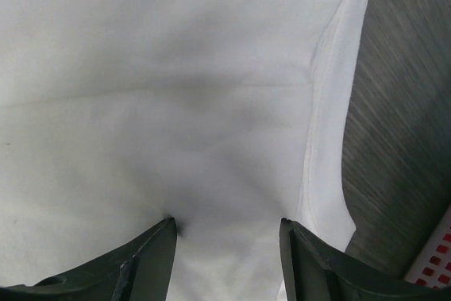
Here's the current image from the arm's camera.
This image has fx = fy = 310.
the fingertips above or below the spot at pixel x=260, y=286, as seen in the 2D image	above
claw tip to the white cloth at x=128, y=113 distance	2.7 inches
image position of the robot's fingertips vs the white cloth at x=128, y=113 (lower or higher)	lower
